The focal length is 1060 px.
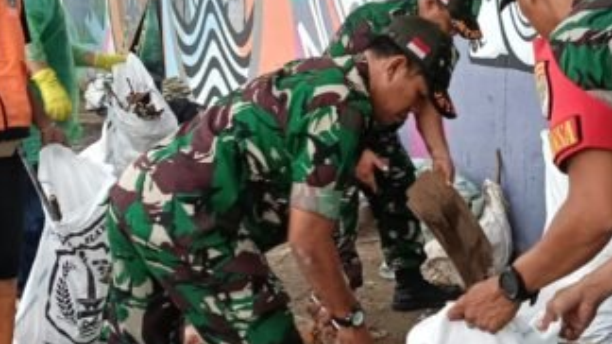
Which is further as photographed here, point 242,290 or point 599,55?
point 242,290

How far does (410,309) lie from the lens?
4874 mm

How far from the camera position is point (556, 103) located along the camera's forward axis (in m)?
2.22

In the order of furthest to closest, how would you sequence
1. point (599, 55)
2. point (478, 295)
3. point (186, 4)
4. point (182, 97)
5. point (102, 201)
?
1. point (186, 4)
2. point (182, 97)
3. point (102, 201)
4. point (478, 295)
5. point (599, 55)

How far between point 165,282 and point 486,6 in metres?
2.97

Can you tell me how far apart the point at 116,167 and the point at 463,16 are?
255 cm

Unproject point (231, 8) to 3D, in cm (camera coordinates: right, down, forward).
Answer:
(-60, -133, 863)

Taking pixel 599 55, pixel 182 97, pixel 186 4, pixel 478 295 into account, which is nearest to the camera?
pixel 599 55

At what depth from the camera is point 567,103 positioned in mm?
2176

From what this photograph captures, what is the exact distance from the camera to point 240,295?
2.71 metres

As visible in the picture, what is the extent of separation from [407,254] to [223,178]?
2.33 m

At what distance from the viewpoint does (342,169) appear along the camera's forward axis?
2.48 metres

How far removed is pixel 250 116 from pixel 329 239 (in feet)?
1.21

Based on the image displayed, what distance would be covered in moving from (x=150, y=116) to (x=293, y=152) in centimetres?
364

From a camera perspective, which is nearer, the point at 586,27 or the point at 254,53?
the point at 586,27

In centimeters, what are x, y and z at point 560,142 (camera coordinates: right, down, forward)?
(53, -6, 219)

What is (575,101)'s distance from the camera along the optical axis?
2.16 meters

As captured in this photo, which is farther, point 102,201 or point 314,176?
point 102,201

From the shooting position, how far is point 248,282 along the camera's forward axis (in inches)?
107

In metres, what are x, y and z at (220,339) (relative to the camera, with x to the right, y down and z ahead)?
(-0.22, 0.43, 2.77)

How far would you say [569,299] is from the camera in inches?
97.2

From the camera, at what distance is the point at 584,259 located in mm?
2284

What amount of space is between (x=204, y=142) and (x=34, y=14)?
2.31 metres
